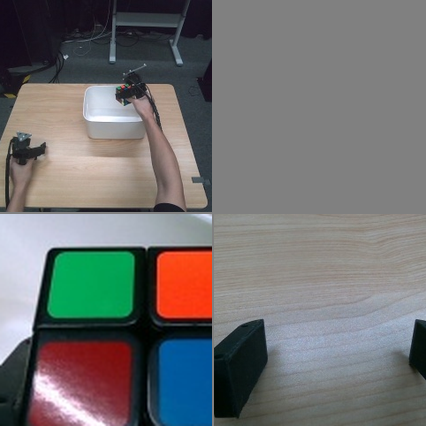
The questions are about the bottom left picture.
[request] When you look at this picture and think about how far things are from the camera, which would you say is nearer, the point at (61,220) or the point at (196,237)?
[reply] point at (196,237)
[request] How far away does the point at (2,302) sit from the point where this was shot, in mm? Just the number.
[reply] 252
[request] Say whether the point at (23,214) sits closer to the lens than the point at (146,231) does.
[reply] No.
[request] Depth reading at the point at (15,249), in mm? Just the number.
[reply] 201
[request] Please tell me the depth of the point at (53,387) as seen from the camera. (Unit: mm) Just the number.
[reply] 70
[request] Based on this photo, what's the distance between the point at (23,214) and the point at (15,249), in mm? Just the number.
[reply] 36
